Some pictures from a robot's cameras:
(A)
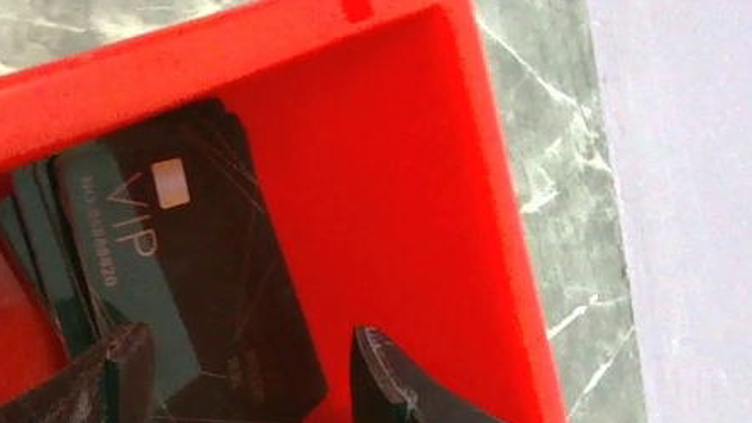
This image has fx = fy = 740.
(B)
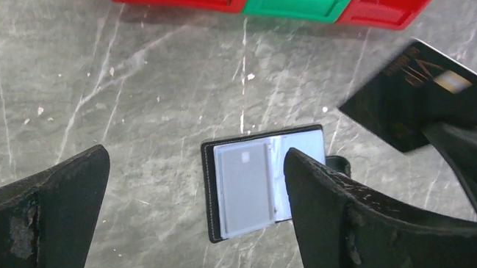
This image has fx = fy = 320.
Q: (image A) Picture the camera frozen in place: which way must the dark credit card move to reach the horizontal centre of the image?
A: right
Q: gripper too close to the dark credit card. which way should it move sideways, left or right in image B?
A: left
